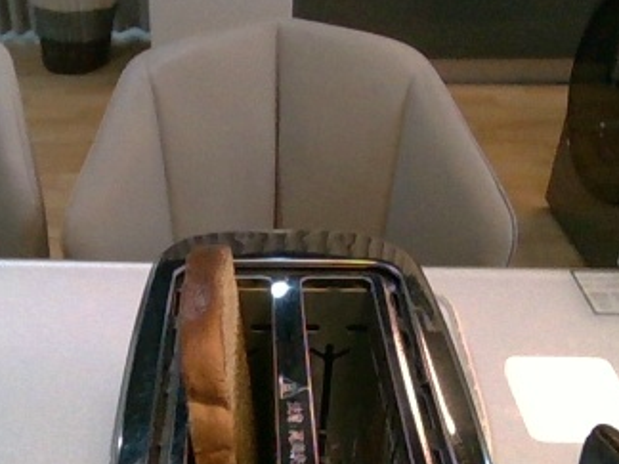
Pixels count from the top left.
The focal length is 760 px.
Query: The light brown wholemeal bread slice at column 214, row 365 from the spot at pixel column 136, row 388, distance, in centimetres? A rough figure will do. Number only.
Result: 5
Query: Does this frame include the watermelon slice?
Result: Nope.
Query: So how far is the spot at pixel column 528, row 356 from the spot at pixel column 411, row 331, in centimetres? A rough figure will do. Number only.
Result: 33
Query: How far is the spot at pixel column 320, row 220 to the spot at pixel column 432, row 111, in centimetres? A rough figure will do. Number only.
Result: 18
